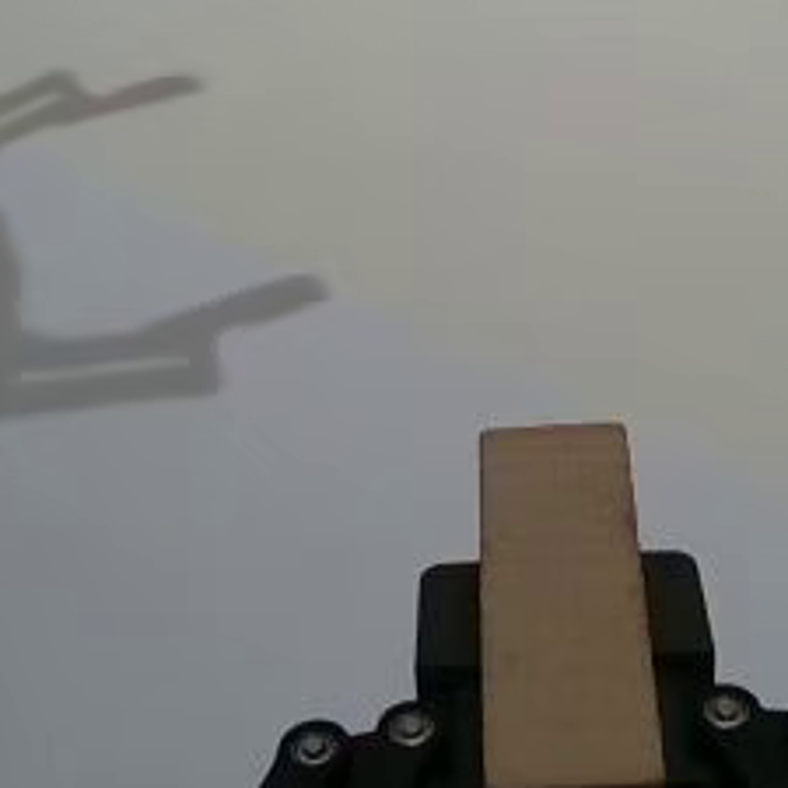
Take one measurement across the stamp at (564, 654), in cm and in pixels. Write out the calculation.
Real size: about 1.8 cm
Opposite edges: (482, 658), (650, 650)
Size in pixels = sqrt((650 - 482)^2 + (658 - 650)^2) = 168 px
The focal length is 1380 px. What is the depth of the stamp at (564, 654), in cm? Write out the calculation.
Distance = focal length * real size / size in pixels = 1380 * 1.8 / 168 = 14.8 cm
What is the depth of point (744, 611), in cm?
24.3
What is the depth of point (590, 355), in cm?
28.9
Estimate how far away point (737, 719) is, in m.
0.142
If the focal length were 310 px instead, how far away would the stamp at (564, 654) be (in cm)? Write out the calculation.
Distance = focal length * real size / size in pixels = 310 * 1.8 / 168 = 3.3 cm
